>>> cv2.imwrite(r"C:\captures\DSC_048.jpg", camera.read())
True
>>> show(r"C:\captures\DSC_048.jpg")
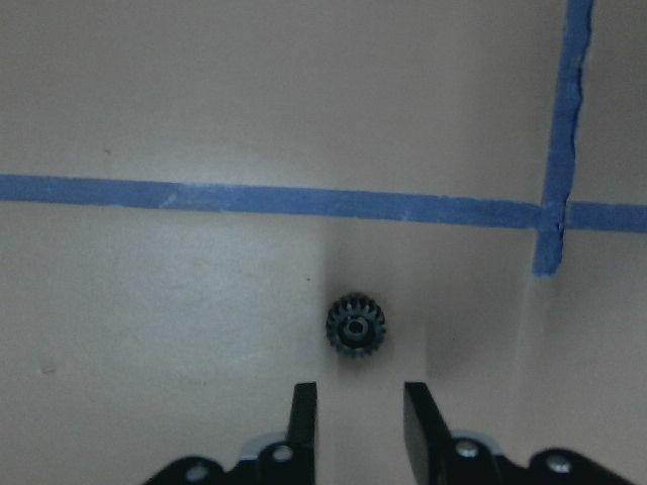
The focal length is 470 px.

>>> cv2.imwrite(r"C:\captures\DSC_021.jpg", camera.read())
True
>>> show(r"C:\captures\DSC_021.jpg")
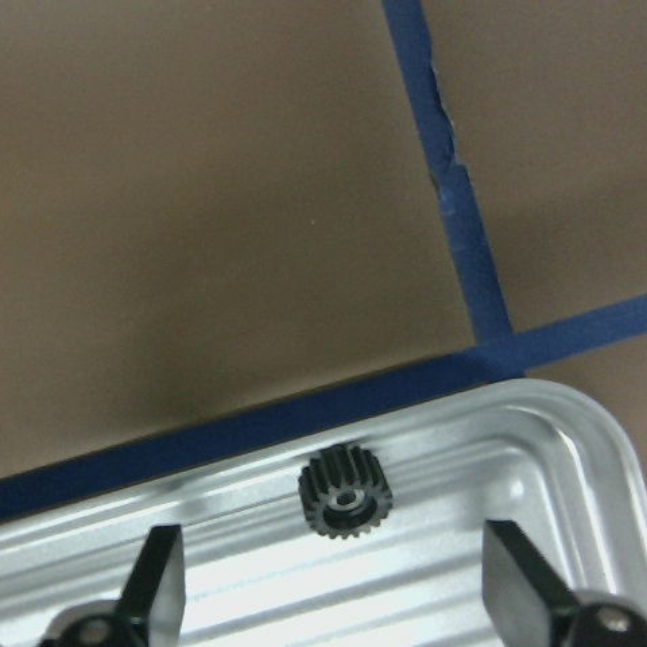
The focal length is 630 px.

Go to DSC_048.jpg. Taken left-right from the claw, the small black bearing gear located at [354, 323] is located 0.1 centimeters to the left.
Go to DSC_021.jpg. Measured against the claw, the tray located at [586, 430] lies right.
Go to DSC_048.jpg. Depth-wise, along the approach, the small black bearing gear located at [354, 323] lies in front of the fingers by 1.8 centimeters.
